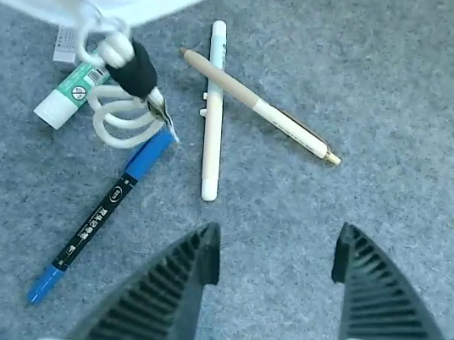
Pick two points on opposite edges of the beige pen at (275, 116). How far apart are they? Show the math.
True span ~ 14.9 cm
Endpoints: (180, 49), (340, 162)
Span in the image = sqrt((340 - 180)**2 + (162 - 49)**2) = 196 px
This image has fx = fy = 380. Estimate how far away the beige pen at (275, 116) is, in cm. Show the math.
Distance = focal length * true span / span in the image = 380 * 14.9 / 196 = 28.9 cm
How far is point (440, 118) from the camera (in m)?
0.315
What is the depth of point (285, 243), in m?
0.277
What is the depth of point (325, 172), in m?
0.292
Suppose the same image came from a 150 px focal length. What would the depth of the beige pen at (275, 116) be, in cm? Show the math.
Distance = focal length * true span / span in the image = 150 * 14.9 / 196 = 11.4 cm
